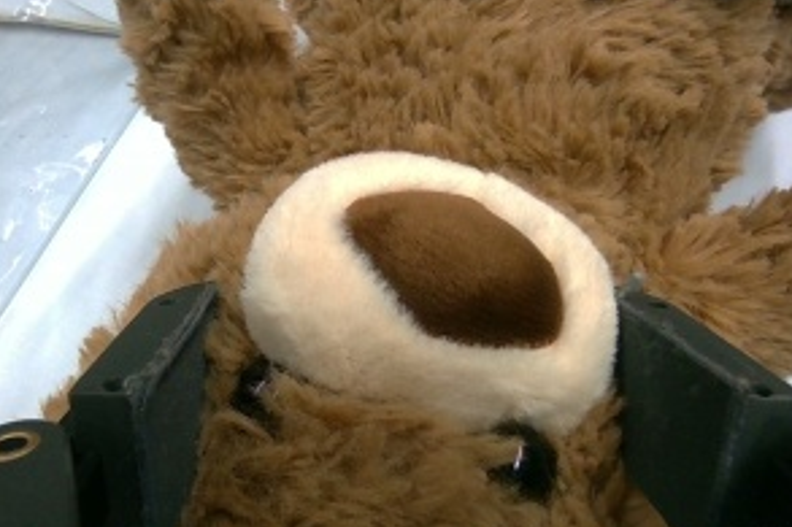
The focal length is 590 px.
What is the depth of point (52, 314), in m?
0.226
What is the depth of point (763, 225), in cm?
10.9
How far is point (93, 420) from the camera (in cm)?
6.7
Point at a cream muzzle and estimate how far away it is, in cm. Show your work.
Pixel: (333, 325)
Edges: (255, 239), (615, 337)
Size in pixels = √((615 − 255)² + (337 − 239)²) = 373 px
True size ≈ 5.6 cm
Distance from the camera = focal length × true size / size in pixels = 590 × 5.6 / 373 = 8.9 cm
